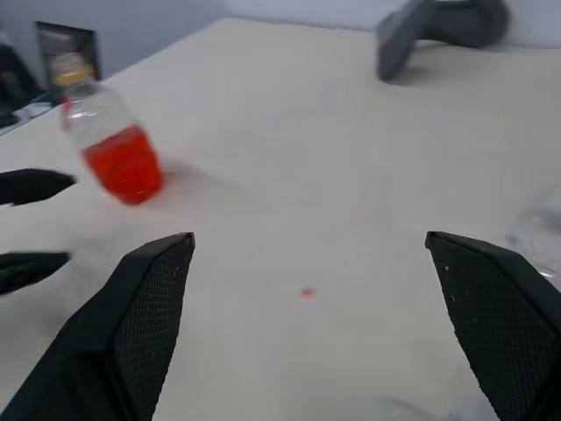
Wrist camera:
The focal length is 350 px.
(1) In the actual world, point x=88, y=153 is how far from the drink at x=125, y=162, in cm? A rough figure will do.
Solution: 3 cm
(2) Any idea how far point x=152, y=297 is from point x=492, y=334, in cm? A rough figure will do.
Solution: 7 cm
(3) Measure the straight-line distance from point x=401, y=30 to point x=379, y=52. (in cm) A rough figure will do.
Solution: 4 cm
